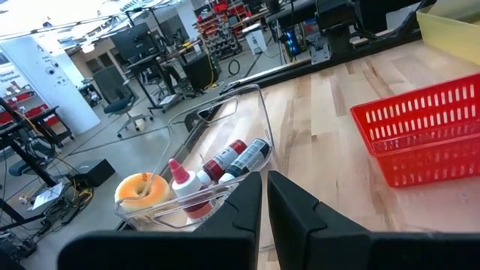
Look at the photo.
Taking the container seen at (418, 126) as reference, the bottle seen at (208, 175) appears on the left side in the photo.
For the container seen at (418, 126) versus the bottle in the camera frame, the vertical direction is up.
